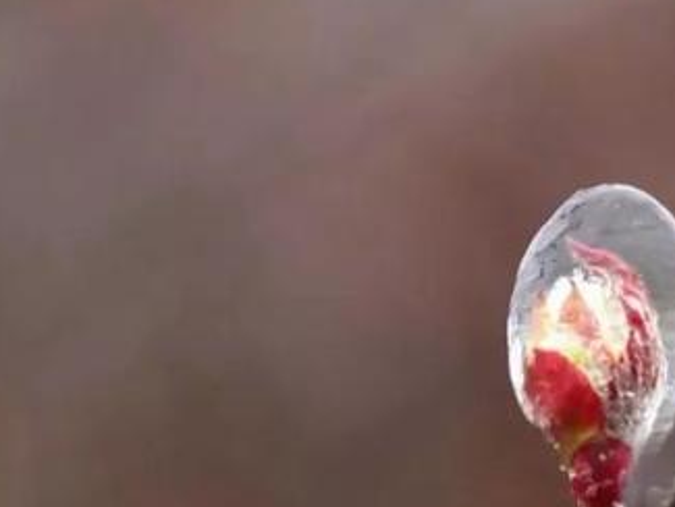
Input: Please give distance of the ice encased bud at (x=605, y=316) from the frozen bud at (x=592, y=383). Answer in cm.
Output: 0.3 cm or so.
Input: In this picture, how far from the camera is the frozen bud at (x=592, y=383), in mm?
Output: It's roughly 121 mm from the lens.
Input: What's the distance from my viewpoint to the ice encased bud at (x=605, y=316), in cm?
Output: It's roughly 12.2 cm from the lens.
